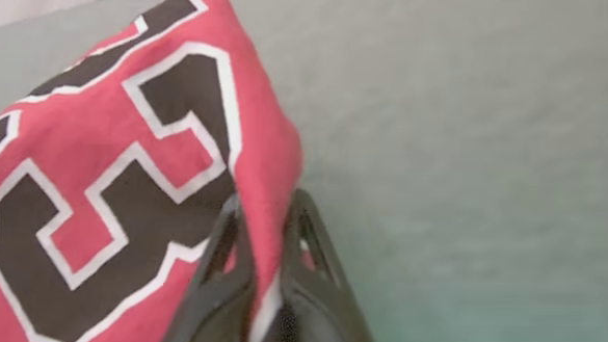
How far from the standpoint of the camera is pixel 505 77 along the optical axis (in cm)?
18.5

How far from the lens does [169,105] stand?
0.115 metres

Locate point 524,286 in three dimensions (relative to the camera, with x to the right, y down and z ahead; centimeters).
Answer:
(5.8, 3.1, 14.0)

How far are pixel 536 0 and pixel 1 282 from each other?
21.0 centimetres

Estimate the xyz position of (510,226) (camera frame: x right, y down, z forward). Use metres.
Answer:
(0.059, 0.016, 0.151)

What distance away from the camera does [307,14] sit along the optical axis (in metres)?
0.241

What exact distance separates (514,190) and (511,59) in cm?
5.8

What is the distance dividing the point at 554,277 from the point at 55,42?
0.283 m

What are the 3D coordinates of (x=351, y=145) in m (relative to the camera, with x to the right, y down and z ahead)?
(0.017, -0.009, 0.182)

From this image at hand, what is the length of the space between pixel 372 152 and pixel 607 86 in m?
0.078

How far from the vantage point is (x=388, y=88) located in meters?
0.195

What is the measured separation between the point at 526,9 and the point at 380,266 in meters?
0.124

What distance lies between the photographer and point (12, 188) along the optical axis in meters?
0.118

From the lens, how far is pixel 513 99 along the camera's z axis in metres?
0.178

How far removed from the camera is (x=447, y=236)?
15.3cm

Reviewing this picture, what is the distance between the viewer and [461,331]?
0.449ft

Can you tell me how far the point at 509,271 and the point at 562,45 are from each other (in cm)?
9.3

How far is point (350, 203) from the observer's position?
0.167 meters
